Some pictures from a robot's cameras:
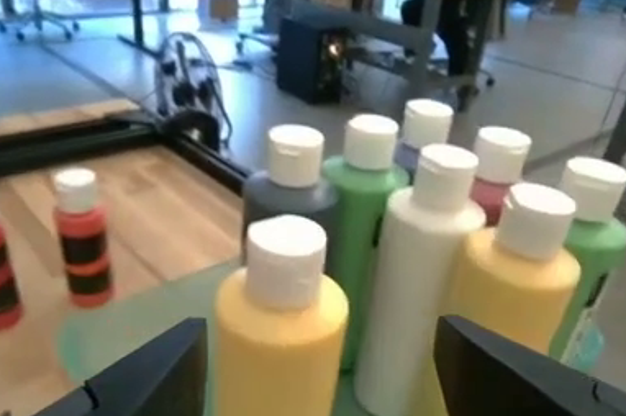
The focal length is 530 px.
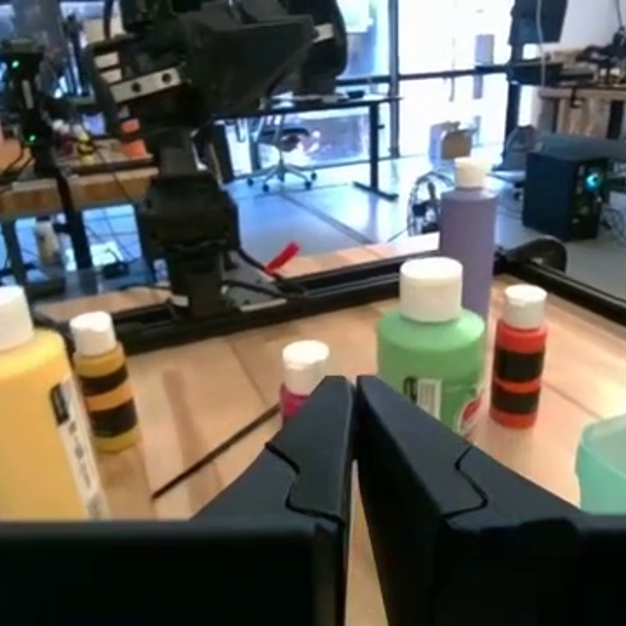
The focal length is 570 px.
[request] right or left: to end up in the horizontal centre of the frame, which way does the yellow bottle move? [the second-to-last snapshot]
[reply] left
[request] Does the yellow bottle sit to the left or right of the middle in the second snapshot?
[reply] left
